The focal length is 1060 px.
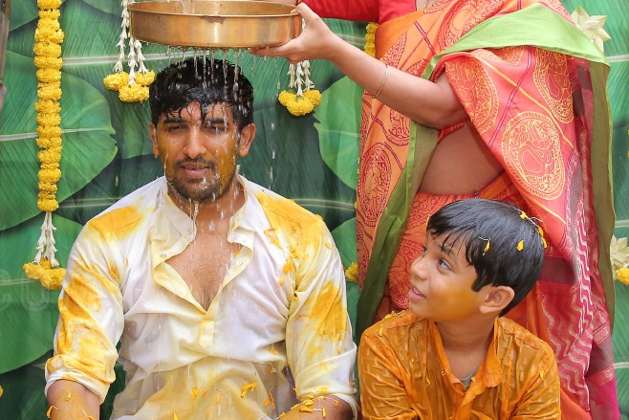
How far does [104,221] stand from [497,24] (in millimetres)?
1095

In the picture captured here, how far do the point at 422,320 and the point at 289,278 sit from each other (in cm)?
34

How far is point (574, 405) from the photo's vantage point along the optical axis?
2.77 meters

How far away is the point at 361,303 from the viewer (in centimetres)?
289

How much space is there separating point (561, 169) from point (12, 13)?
163 centimetres

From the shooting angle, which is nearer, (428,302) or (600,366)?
(428,302)

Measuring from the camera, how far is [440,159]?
2750 mm

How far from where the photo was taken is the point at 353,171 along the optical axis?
10.6 feet

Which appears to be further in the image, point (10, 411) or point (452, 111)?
point (10, 411)

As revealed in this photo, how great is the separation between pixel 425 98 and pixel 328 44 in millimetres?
289

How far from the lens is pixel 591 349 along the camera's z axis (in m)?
2.91

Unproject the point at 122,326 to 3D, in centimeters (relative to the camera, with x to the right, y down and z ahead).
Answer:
(-48, 29, 265)

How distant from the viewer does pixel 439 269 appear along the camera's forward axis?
2.41 m

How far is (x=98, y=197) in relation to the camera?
3.22 m

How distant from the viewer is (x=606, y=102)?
2.82 metres

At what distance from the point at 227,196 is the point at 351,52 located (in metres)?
0.52

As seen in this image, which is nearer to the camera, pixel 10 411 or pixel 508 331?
pixel 508 331

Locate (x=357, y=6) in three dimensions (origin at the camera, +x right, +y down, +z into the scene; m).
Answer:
(0.12, -0.57, 2.97)

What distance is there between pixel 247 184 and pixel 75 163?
2.21ft

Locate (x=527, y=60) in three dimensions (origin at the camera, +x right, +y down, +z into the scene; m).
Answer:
(0.51, -0.36, 2.64)

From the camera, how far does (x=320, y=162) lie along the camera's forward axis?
3217mm
